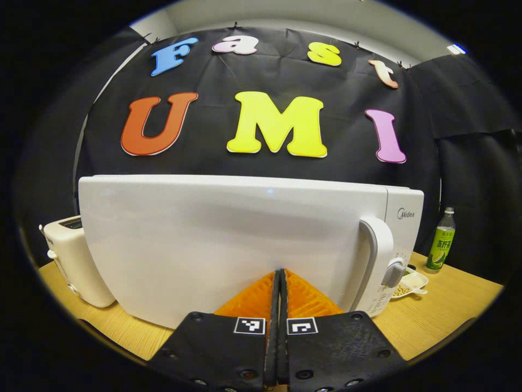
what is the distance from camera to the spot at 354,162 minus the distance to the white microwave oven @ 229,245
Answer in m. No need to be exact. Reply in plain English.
Roughly 0.38 m.
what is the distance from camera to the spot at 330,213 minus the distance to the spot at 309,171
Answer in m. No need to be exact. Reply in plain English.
Roughly -0.38 m.
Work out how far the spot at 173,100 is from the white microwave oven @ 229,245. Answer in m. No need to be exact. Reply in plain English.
Roughly 0.65 m in a straight line.
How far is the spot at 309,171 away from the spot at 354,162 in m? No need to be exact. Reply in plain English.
Straight line: 0.16 m.
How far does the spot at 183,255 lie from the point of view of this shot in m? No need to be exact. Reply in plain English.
Roughly 0.12 m from the viewpoint.
